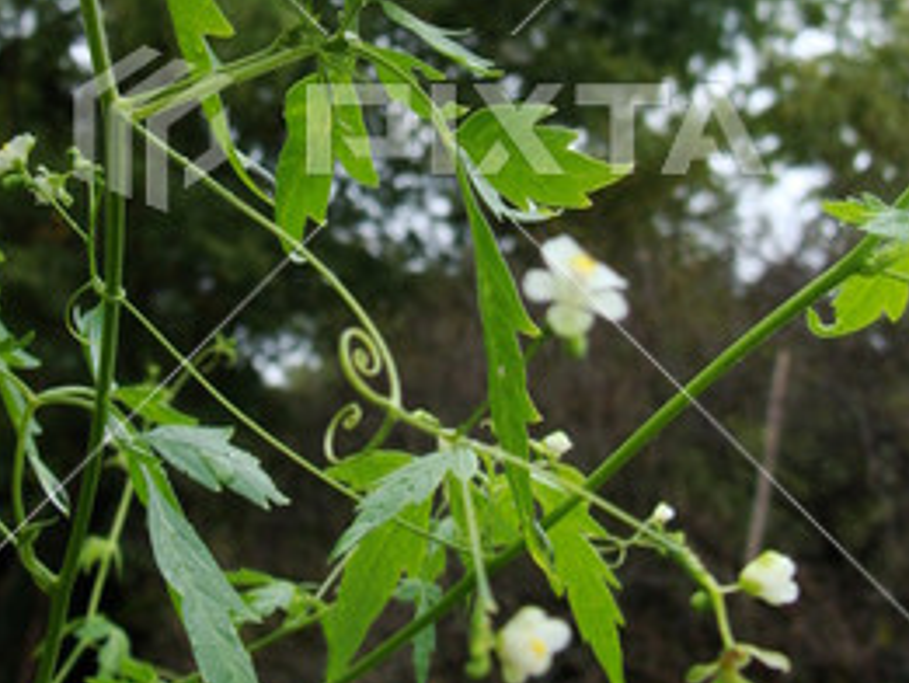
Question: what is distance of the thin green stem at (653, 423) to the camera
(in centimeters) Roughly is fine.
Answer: Around 31 centimeters.

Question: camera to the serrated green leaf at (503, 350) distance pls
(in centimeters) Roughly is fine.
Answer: 27 centimeters or so.

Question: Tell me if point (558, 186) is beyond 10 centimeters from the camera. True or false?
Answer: True.

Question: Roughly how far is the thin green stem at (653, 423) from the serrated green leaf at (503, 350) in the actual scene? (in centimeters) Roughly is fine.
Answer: Approximately 4 centimeters.

